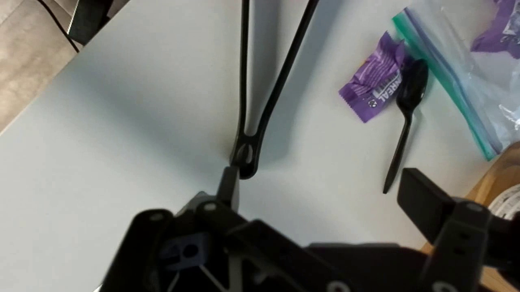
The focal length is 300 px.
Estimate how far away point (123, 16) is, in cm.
23.5
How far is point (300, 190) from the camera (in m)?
0.303
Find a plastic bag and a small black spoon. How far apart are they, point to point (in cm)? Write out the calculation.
Plastic bag: at (455, 81), depth: about 28.1 cm
Small black spoon: at (410, 87), depth: about 27.4 cm
Gap across the image: about 4.6 cm
Depth gap = 28.1 - 27.4 = 0.7 cm
Distance = sqrt(gap across the image^2 + depth gap^2) = sqrt(4.6^2 + 0.7^2) = 4.7 cm
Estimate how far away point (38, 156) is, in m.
0.255
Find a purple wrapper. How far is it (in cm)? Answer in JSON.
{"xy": [375, 81], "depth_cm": 26.7}
